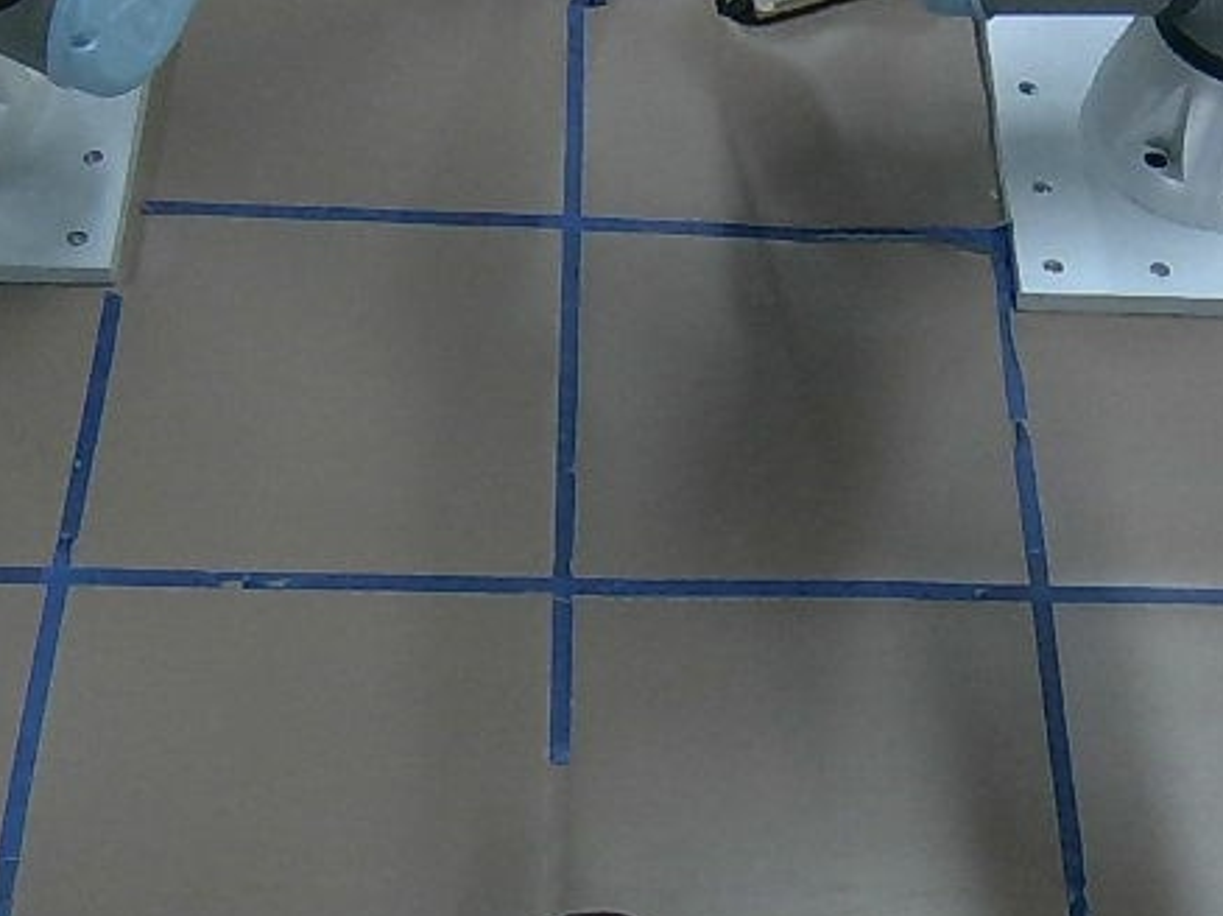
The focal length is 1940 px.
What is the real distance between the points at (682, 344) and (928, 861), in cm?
32.9
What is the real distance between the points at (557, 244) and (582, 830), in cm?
36.7
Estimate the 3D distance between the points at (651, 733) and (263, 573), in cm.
21.4
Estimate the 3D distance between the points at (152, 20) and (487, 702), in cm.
36.1
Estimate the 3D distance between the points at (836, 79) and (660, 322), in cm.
21.0
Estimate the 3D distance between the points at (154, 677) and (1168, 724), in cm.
49.1
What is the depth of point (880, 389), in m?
1.041
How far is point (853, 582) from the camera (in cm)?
98.1
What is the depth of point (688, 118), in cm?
114.4
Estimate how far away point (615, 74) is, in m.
1.152
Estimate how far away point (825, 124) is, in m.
1.128
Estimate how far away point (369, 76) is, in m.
1.145
